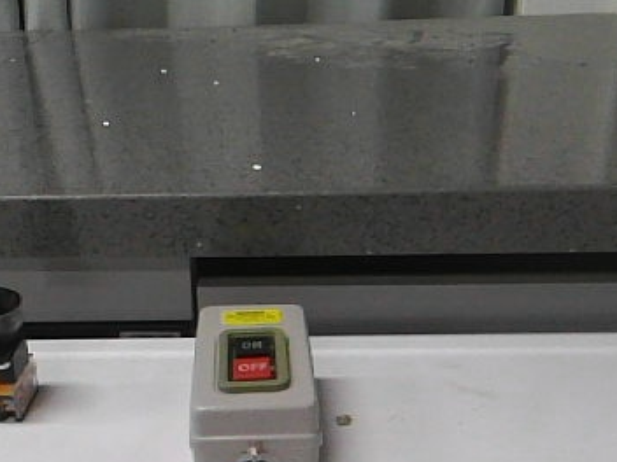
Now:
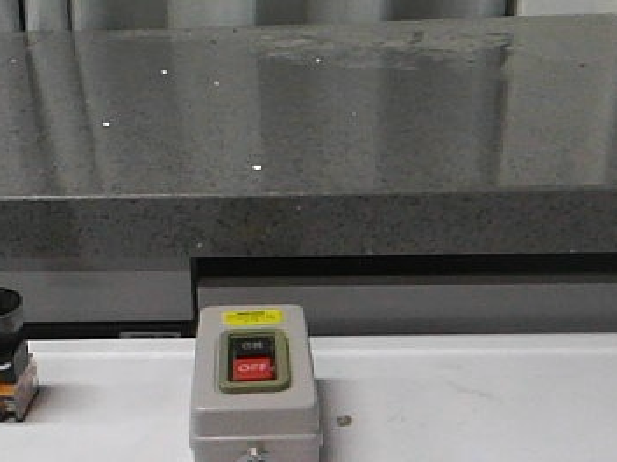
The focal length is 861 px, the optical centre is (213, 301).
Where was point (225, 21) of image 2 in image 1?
[224, 21]
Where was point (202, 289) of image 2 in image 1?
[201, 289]
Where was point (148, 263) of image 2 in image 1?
[147, 262]
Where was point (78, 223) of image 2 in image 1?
[77, 222]
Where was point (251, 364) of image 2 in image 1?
[251, 364]
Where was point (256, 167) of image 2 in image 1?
[256, 166]
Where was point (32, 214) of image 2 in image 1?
[31, 213]
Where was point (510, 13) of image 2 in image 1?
[510, 12]
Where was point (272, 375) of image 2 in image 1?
[272, 374]
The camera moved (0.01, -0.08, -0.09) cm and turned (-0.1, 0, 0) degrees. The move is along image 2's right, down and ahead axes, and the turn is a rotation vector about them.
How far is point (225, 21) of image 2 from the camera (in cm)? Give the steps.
Match in image 1: (224, 21)
Lens distortion: small
Without the rotation = (224, 21) rotated by (0.1, 0, 0) degrees = (224, 19)
Disparity in y = 19 - 21 = -2 px, too small to triangulate
Estimated depth: about 108.7 cm
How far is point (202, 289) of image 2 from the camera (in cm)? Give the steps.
Match in image 1: (201, 289)
Lens distortion: small
Without the rotation = (201, 289) rotated by (0.1, 0, 0) degrees = (201, 287)
Disparity in y = 287 - 289 = -2 px, too small to triangulate
Estimated depth: about 53.1 cm
